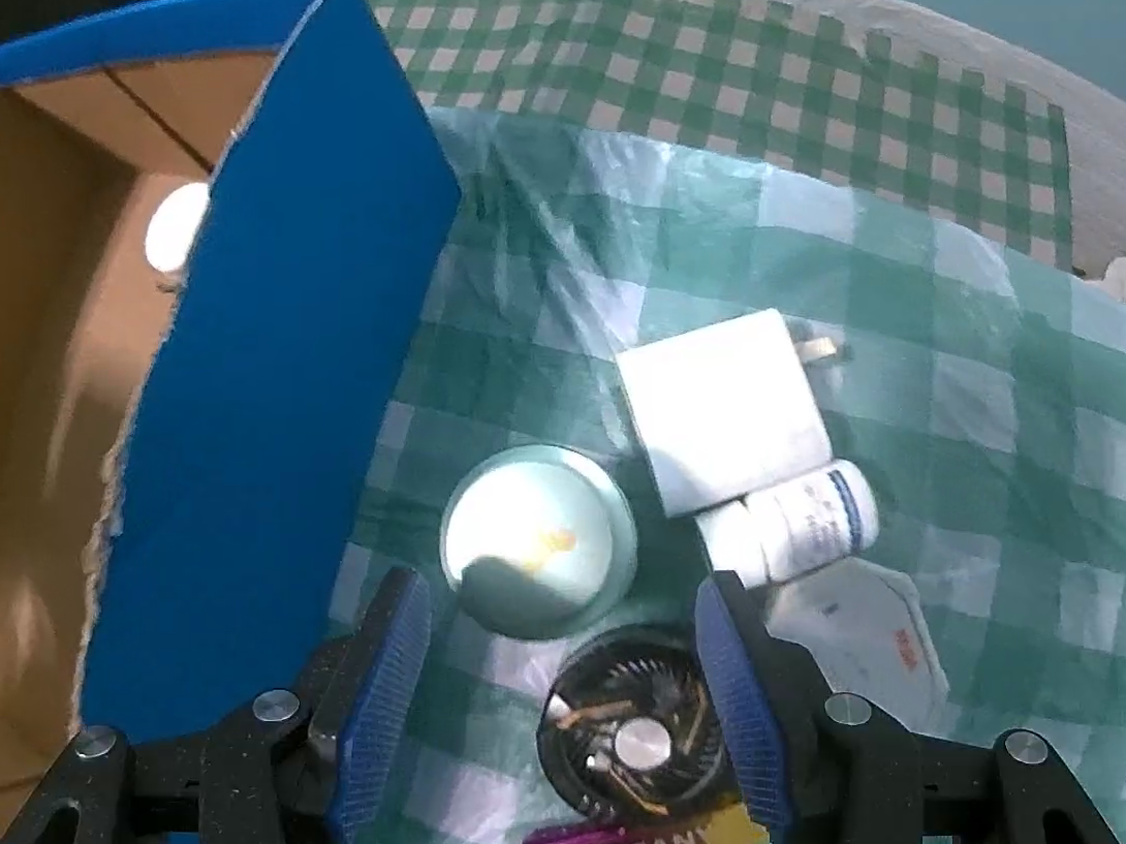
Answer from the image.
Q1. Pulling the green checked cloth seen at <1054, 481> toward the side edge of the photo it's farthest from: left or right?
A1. left

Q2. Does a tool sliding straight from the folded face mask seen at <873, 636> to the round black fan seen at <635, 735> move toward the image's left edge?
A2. yes

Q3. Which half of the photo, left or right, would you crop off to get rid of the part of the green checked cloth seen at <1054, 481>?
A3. right

